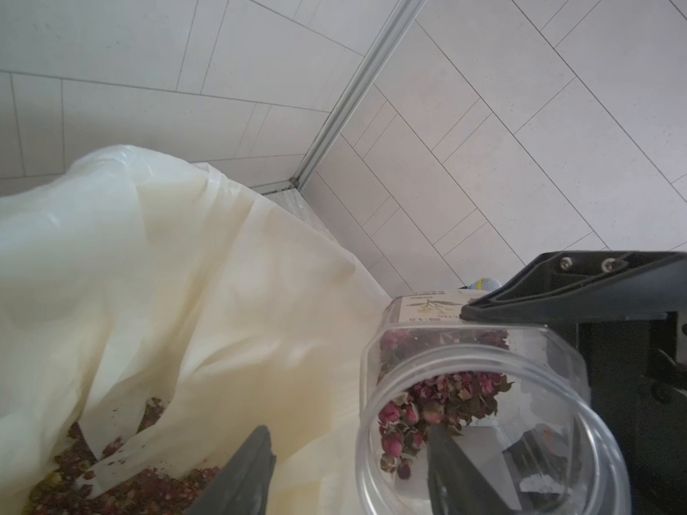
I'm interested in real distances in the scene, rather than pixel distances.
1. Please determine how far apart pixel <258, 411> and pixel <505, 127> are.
25.1 inches
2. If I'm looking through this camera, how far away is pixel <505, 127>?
22.8 inches
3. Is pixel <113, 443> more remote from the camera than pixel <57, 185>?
yes
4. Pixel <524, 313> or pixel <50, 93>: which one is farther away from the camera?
pixel <50, 93>
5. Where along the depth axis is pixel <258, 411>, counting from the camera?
12.3 inches
